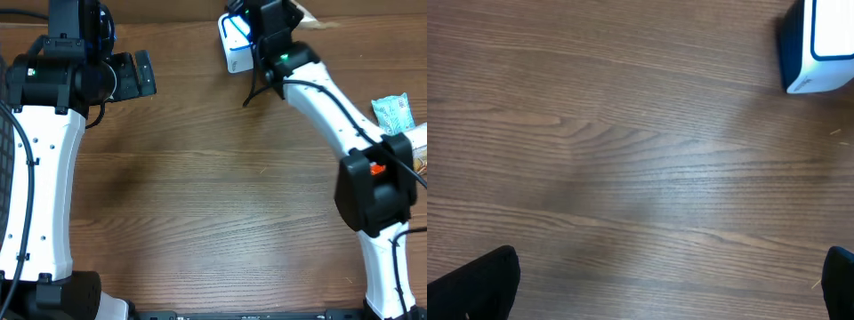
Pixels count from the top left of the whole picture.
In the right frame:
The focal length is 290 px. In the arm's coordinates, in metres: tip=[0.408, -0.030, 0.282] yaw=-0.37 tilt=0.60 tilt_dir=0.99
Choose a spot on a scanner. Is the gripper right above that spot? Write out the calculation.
Scanner: pixel (825, 44)
Where the gripper would land: (634, 214)
Gap right in the image: about 0.234 m
Gap up in the image: about 0.217 m
Image right, in the arm's axes = (cos(yaw), sin(yaw)) = (cos(-0.37), sin(-0.37)) = (0.932, -0.362)
Image up, in the arm's axes = (-sin(yaw), cos(yaw)) = (0.362, 0.932)
Move = gap right * image right + gap up * image up = 0.234 * (0.932, -0.362) + 0.217 * (0.362, 0.932) = (0.297, 0.118) m
Target = tip + move = (0.408, -0.030) + (0.297, 0.118) = (0.705, 0.088) m
Distance to move = sqrt(0.297^2 + 0.118^2) = 0.320 m
Lined up (within 0.02 m)? 0.320 >= 0.02, so no
